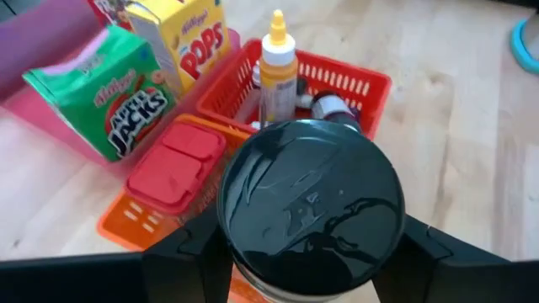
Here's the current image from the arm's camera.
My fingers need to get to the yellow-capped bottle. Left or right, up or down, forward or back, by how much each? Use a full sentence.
The yellow-capped bottle is 0.7 cm to the left, 4.5 cm up and 14.2 cm forward.

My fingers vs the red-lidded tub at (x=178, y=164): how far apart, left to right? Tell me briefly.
From here, 7.1 cm to the left.

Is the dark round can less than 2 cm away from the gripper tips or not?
No.

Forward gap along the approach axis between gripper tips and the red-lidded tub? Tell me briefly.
6.6 cm or so.

